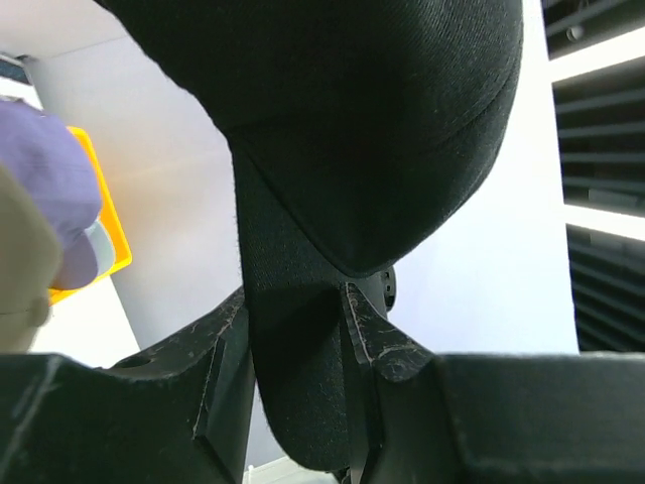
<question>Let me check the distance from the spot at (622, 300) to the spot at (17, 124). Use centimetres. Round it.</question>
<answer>284 cm</answer>
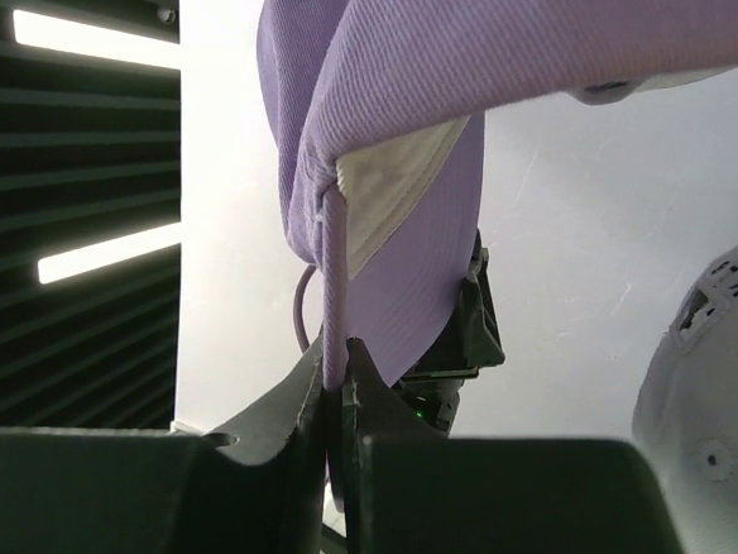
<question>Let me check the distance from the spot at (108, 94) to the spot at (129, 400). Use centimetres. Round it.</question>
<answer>161 cm</answer>
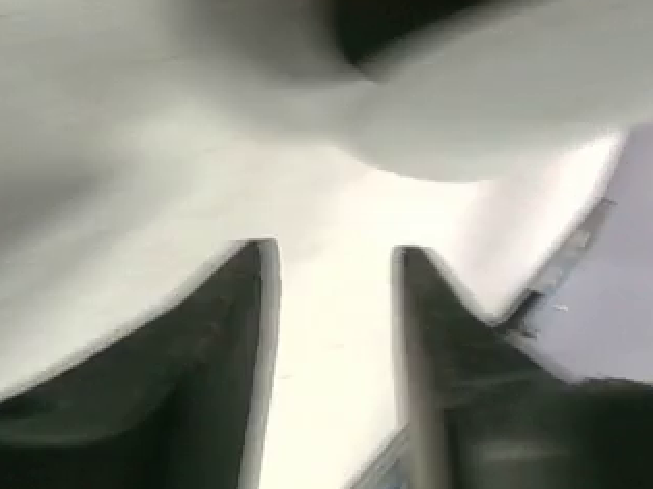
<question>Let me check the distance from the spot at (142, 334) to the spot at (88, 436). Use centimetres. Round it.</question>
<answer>4 cm</answer>
